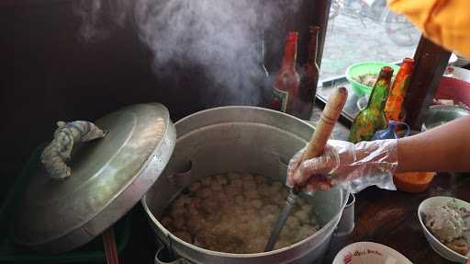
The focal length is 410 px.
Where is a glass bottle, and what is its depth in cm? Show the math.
Position in the image: (308, 78)
Edge pixels: (304, 119), (316, 26)
Apparent span = √((316 - 304)² + (119 - 26)²) = 94 px
Real span ≈ 26.9 cm
Depth = focal length × real span / apparent span = 410 × 26.9 / 94 = 117.3 cm
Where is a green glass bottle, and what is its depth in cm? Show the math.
Position in the image: (373, 109)
Edge pixels: (357, 142), (390, 67)
Apparent span = √((390 - 357)² + (142 - 67)²) = 82 px
Real span ≈ 20.2 cm
Depth = focal length × real span / apparent span = 410 × 20.2 / 82 = 101.0 cm
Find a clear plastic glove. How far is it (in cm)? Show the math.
Position in the image: (347, 166)
Edge pixels: (287, 174), (397, 159)
Apparent span = √((397 - 287)² + (174 - 159)²) = 111 px
Real span ≈ 21.3 cm
Depth = focal length × real span / apparent span = 410 × 21.3 / 111 = 78.7 cm
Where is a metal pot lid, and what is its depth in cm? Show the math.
Position in the image: (97, 181)
Edge pixels: (20, 244), (169, 117)
Apparent span = √((169 - 20)² + (244 - 117)²) = 196 px
Real span ≈ 34.9 cm
Depth = focal length × real span / apparent span = 410 × 34.9 / 196 = 73.0 cm
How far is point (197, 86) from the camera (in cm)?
111.3
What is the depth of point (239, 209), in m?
1.00
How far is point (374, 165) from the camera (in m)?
0.79
